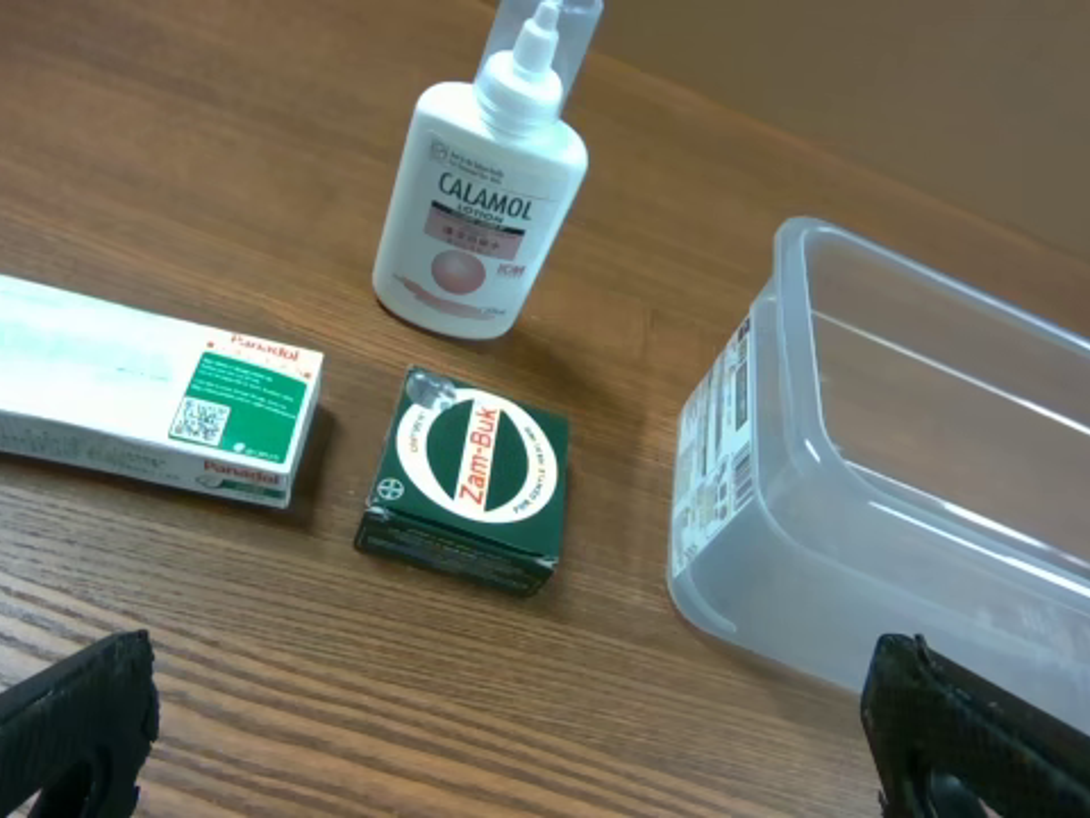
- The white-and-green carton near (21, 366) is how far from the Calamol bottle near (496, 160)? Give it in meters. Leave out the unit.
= 0.156
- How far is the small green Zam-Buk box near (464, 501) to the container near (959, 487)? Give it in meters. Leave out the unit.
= 0.246
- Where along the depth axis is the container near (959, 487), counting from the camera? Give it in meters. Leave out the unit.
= 0.338
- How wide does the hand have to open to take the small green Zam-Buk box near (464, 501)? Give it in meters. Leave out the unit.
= 0.061
